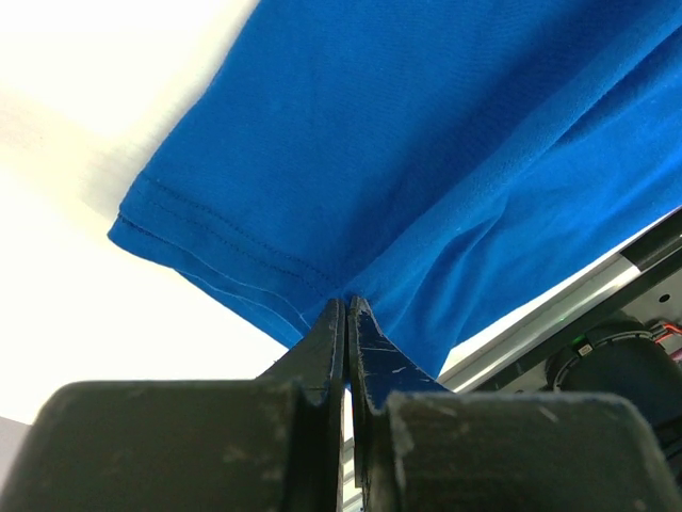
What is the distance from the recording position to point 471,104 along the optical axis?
159 millimetres

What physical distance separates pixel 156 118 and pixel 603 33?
0.165m

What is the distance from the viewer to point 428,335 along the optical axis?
0.225 m

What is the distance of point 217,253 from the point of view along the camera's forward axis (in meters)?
0.179

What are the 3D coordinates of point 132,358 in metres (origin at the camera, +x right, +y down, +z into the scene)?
(-0.115, 0.056, 0.226)

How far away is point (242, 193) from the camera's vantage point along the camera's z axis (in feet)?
0.561

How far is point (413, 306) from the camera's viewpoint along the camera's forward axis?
0.215m

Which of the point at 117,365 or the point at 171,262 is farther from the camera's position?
the point at 117,365

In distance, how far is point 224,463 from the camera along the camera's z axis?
0.030 metres

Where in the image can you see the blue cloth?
(425, 159)

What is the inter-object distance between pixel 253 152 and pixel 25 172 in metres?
0.090

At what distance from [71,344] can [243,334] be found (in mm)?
88

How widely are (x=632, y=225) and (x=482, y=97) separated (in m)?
0.118

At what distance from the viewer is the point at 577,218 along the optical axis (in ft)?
0.665

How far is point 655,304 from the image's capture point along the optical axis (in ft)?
0.781

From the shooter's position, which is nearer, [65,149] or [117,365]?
[65,149]

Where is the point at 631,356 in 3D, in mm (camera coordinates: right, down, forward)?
(160, 56, 226)
